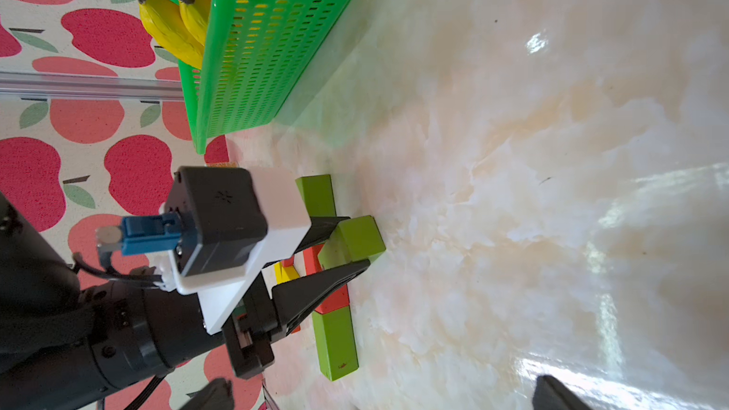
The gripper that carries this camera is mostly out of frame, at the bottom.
Distance from the end of the fingers to the held green block @ column 358, row 237, please. Round it.
Answer: Approximately 0.15 m
